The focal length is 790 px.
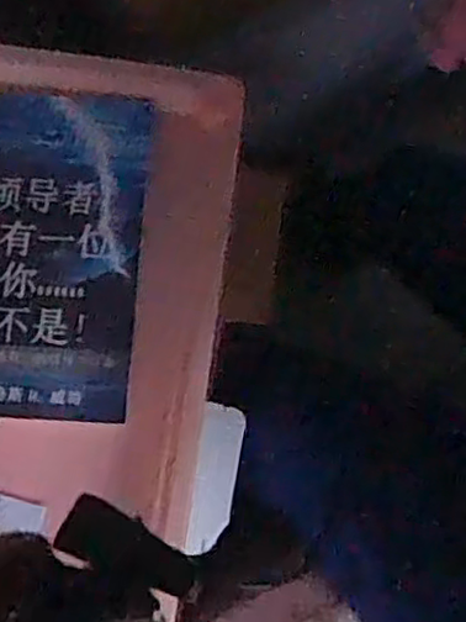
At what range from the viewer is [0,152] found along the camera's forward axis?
0.51 meters

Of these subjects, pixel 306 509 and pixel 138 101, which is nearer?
pixel 138 101

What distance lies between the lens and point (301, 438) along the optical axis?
2.140ft

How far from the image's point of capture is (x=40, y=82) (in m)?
0.51

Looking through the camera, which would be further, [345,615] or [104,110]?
[345,615]

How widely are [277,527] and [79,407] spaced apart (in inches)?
8.59

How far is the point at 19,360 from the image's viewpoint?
1.644 ft

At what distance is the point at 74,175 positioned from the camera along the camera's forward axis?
51.1cm

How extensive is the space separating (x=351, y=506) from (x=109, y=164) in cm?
33.0

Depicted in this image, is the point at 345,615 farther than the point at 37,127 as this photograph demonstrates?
Yes

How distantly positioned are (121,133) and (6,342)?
0.15 m

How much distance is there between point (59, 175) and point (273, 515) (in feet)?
1.03

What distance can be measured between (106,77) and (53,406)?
0.21 meters

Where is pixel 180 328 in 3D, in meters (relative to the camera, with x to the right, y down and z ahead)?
(-0.037, 0.012, 0.561)

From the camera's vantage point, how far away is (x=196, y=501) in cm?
62.2

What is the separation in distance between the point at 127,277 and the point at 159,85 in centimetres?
12.7

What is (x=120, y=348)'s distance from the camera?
0.51 meters

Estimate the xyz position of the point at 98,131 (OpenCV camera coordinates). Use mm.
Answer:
(-89, -118, 509)

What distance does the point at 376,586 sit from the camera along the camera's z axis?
0.62m

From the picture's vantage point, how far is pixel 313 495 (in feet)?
2.11

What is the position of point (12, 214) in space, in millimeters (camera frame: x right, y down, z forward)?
(-144, -63, 510)
